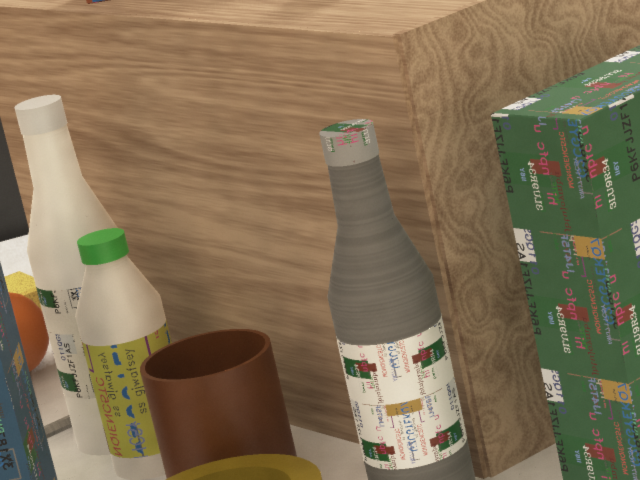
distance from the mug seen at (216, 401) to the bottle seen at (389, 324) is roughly 14 centimeters
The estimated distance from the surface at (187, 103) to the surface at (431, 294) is 26 centimeters.
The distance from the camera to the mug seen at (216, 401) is 147 centimeters.
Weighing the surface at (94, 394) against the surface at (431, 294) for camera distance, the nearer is the surface at (431, 294).
